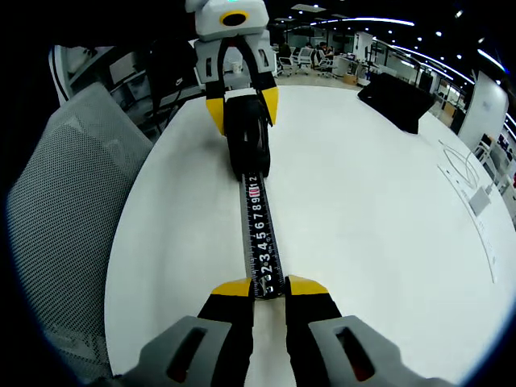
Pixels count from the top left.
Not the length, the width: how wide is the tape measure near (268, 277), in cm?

About 2.2 centimetres

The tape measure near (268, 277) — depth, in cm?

About 11.8 centimetres

